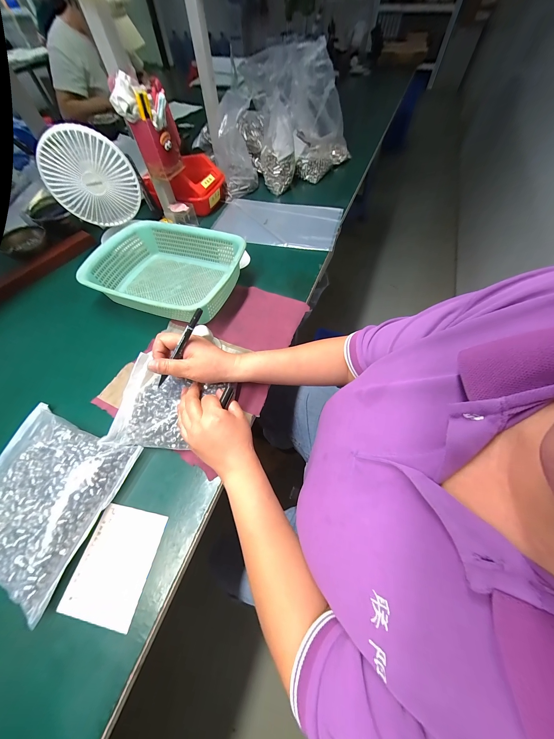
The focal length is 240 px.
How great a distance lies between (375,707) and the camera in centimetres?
15.1

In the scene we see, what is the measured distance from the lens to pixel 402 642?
14.8 centimetres

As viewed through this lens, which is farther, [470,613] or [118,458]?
[118,458]

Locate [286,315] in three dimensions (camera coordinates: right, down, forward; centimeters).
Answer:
(2.0, -10.9, 48.5)

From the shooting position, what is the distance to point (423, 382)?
222mm

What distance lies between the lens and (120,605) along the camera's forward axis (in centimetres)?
26.7

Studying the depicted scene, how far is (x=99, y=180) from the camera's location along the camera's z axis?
492mm

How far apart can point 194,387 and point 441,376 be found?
0.294m

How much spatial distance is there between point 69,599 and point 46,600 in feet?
0.070

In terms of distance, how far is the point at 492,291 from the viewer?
0.216 m

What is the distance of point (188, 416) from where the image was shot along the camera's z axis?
308mm

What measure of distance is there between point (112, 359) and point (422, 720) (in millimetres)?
574

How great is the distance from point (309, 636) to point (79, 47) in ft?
6.543

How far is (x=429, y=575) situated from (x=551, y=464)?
0.378 ft

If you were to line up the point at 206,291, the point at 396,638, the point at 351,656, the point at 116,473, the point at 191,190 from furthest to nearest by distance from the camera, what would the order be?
1. the point at 191,190
2. the point at 206,291
3. the point at 116,473
4. the point at 351,656
5. the point at 396,638

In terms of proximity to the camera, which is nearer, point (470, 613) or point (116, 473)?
point (470, 613)

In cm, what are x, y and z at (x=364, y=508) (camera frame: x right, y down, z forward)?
(7.8, 12.3, 21.0)

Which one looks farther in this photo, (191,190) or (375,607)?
(191,190)

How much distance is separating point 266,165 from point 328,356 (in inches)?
26.40

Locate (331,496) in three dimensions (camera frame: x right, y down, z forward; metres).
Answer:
(0.056, 0.131, 0.245)

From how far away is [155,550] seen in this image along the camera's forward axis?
0.292 meters

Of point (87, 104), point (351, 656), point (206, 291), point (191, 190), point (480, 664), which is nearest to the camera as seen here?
point (480, 664)

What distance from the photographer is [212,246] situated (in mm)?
527
